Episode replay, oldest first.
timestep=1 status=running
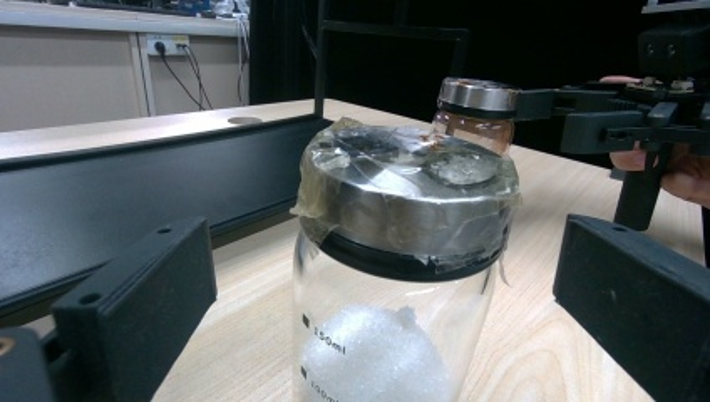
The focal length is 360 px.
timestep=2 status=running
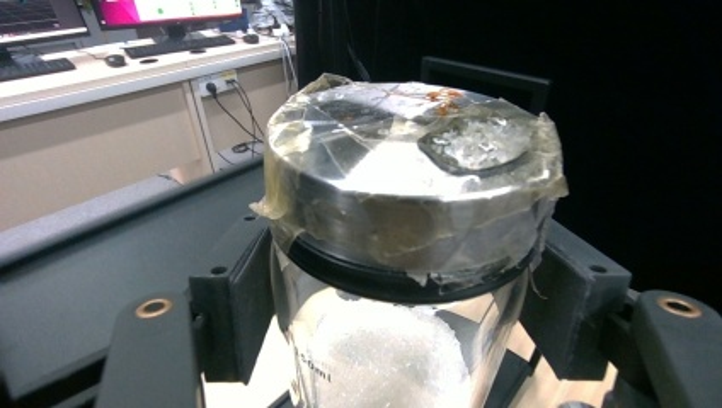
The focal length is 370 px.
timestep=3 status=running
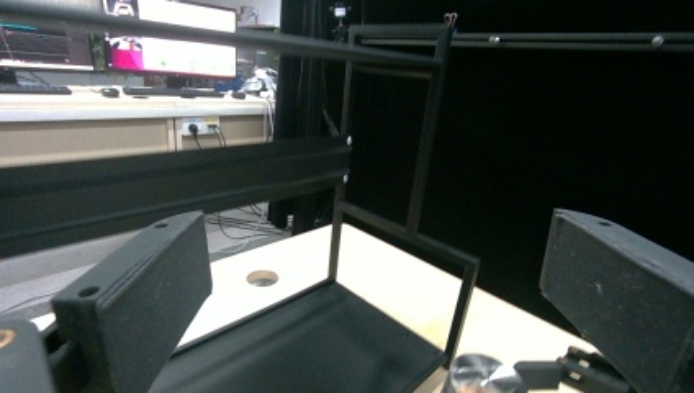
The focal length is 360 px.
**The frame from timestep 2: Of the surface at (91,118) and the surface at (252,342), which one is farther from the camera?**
Looking at the surface at (252,342) and the surface at (91,118), the one further back is the surface at (91,118).

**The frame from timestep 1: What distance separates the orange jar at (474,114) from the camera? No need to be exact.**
From the lens, the orange jar at (474,114) is about 254 mm away.

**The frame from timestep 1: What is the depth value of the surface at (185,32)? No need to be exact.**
The range from the camera to the surface at (185,32) is 1530 mm.

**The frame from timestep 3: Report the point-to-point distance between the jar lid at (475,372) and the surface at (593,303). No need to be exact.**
Between the jar lid at (475,372) and the surface at (593,303), the distance is 202 mm.

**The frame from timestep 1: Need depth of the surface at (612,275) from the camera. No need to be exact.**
The surface at (612,275) is at a depth of 76 mm.

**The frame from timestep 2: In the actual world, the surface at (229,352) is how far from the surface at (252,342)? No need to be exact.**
The estimated distance from the surface at (252,342) to the surface at (229,352) is 7 mm.

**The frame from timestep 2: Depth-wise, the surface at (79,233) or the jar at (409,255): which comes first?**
The surface at (79,233) and the jar at (409,255) differ in depth, and the closer of them is the jar at (409,255).

